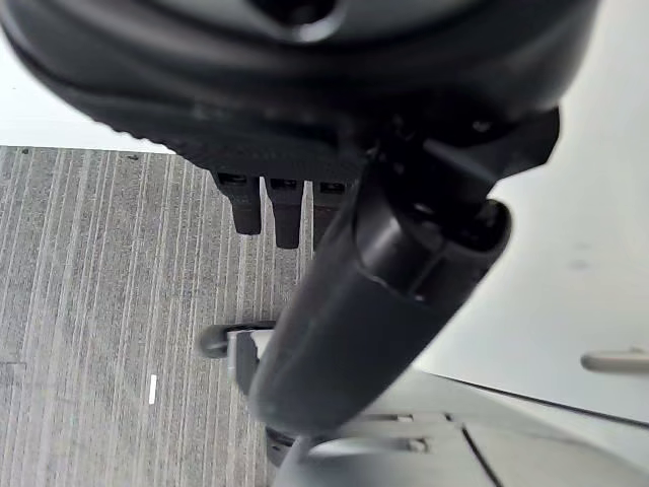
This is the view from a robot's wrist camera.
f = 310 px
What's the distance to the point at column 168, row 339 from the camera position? approx. 0.574 m
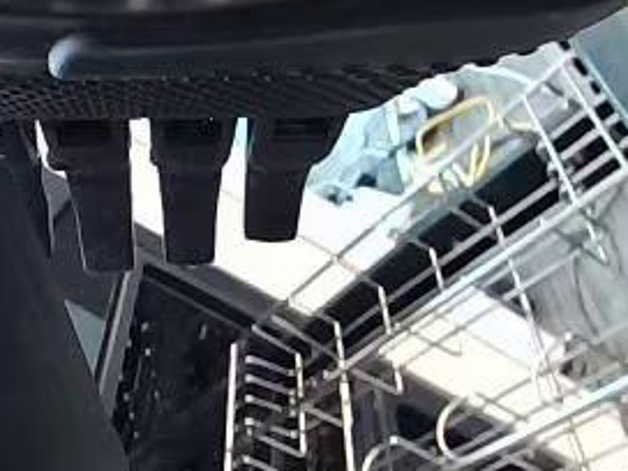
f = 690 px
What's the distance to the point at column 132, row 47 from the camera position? approx. 0.060 m
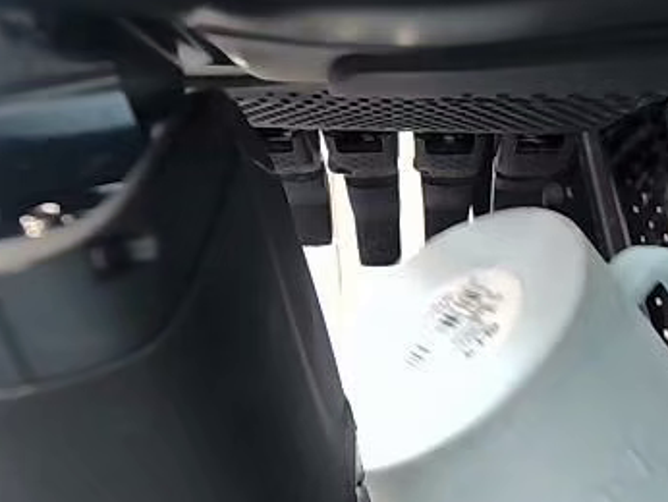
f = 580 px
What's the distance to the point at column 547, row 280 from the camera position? approx. 0.111 m
